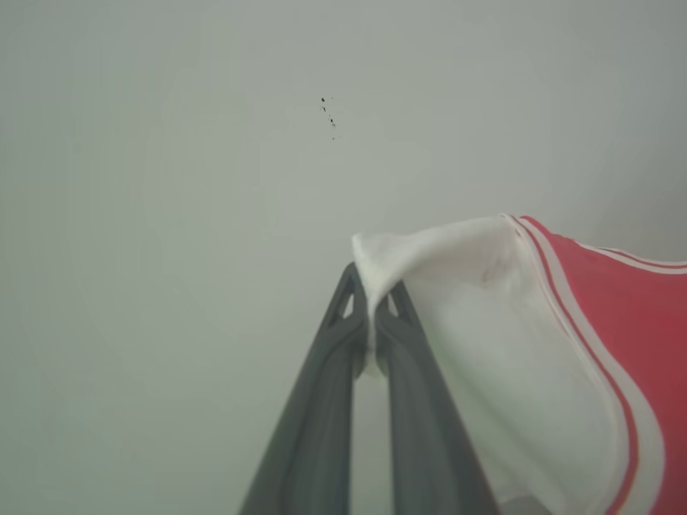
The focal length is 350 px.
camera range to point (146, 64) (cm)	38
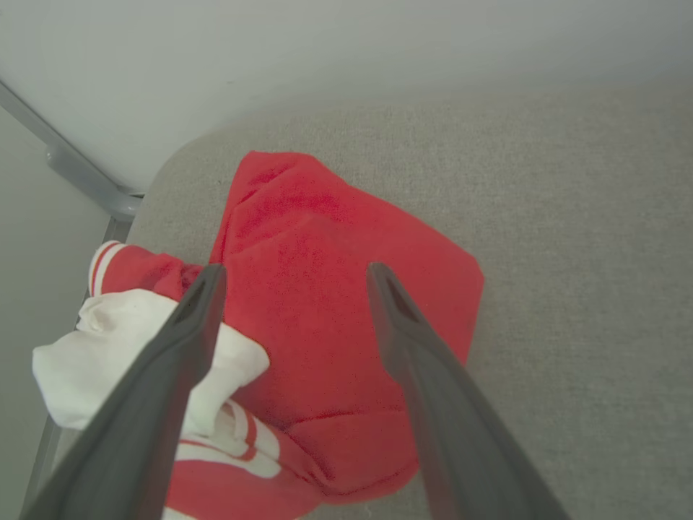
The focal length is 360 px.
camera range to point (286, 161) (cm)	24
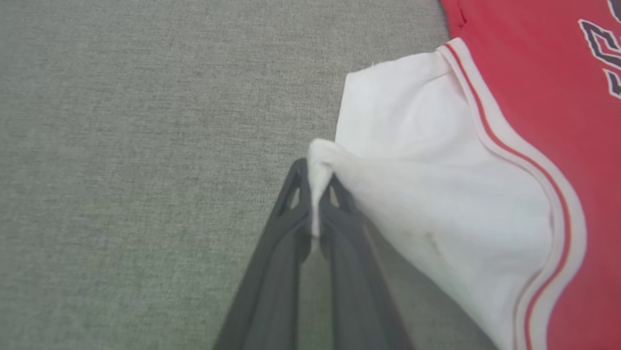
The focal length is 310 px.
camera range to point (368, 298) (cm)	6
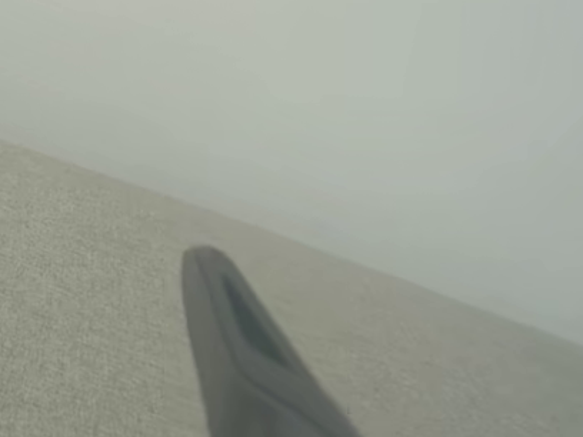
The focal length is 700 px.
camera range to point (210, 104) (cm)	62
